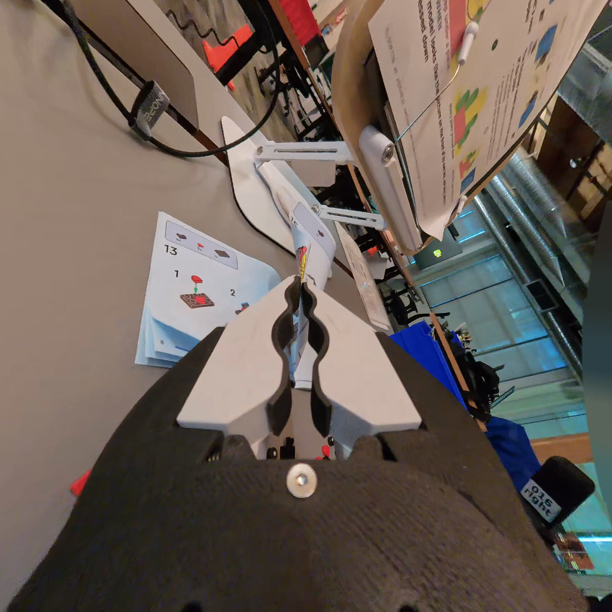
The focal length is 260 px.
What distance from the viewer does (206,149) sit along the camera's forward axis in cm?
24.7

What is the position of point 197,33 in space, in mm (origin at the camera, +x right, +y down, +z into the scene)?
(-933, -2348, 2214)

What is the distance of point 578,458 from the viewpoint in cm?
207.8

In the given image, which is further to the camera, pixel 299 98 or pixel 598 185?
pixel 299 98

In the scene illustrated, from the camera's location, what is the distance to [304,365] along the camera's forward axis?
241 millimetres

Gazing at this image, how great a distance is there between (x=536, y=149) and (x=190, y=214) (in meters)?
5.72

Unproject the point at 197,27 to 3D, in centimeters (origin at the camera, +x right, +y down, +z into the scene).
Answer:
(-95.9, -245.3, 226.2)

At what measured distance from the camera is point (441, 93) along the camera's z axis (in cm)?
20.1

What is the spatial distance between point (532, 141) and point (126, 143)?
5.76 m

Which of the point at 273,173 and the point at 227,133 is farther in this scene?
the point at 273,173

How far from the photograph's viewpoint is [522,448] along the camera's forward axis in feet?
6.90

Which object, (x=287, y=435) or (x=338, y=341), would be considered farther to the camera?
(x=287, y=435)

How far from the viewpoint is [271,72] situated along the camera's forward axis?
3.62 m

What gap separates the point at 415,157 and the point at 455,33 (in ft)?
0.25

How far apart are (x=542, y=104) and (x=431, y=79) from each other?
0.27 meters

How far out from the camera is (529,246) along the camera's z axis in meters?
4.74

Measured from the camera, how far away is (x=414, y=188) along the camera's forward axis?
26.8 centimetres
